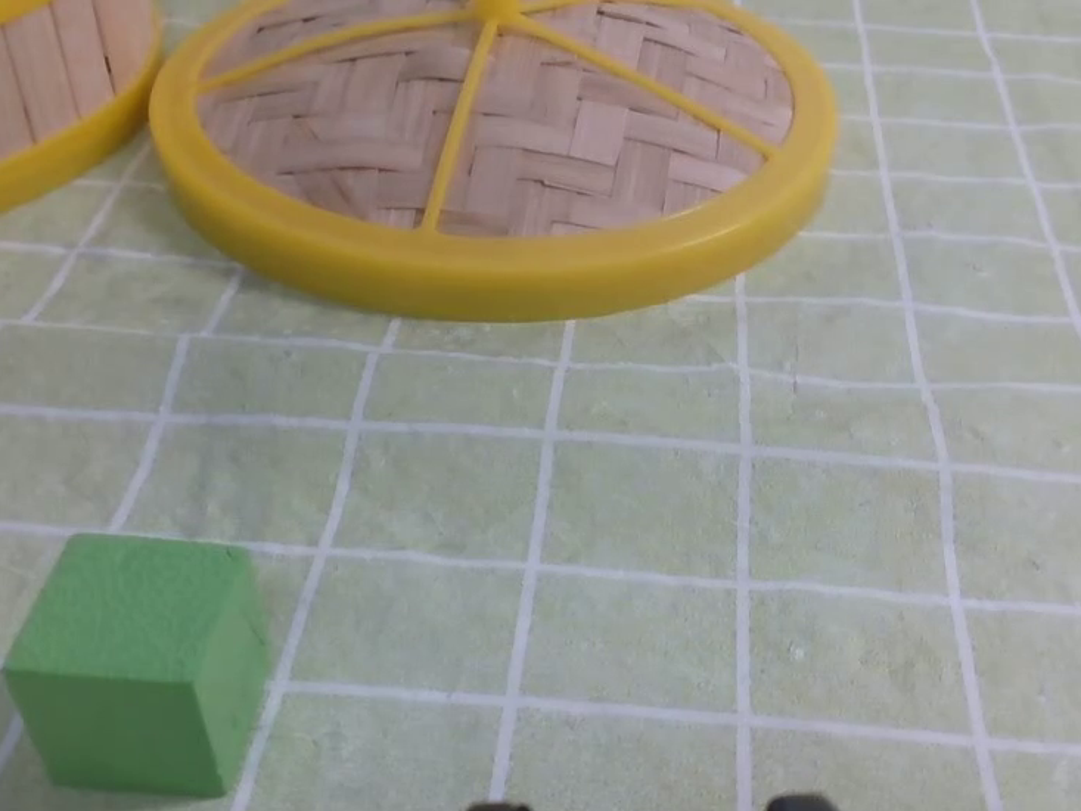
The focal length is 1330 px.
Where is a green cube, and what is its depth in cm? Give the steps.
Location: (140, 649)
Edges: (8, 654), (266, 675)
Size in the image = √((266 - 8)² + (675 - 654)²) = 259 px
Actual size ≈ 5.1 cm
Depth = focal length × actual size / size in the image = 1330 × 5.1 / 259 = 26.2 cm
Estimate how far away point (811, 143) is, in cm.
43.4
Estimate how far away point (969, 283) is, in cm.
40.6
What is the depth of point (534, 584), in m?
0.31
